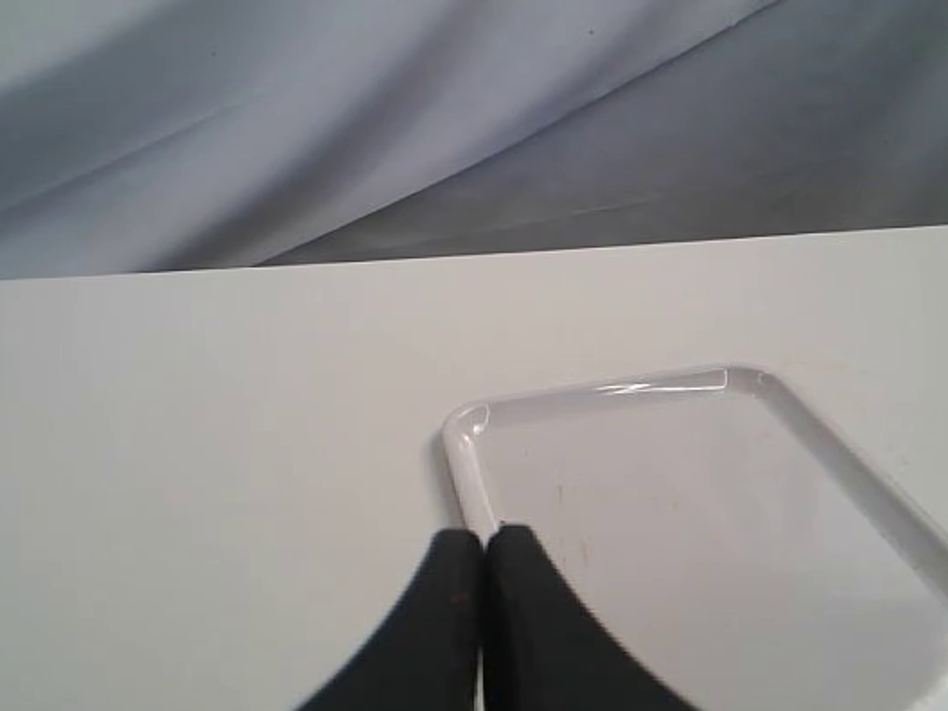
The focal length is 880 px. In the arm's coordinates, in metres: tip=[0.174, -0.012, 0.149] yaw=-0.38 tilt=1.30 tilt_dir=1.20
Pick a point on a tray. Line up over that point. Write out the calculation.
Tray: at (744, 555)
Spot straight below the gripper: below the picture
Gap right in the picture: about 0.107 m
Gap up in the picture: about 0.187 m
Picture right, in the arm's axes = (cos(yaw), sin(yaw)) = (cos(-0.38), sin(-0.38)) = (0.929, -0.371)
Picture up, in the arm's axes = (-sin(yaw), cos(yaw)) = (0.371, 0.929)
Move = gap right * picture right + gap up * picture up = 0.107 * (0.929, -0.371) + 0.187 * (0.371, 0.929) = (0.169, 0.134) m
Target = tip + move = (0.174, -0.012) + (0.169, 0.134) = (0.343, 0.122) m
Length of the move = sqrt(0.169^2 + 0.134^2) = 0.216 m
Lined up before the move (within 0.02 m)? 0.216 >= 0.02, so no
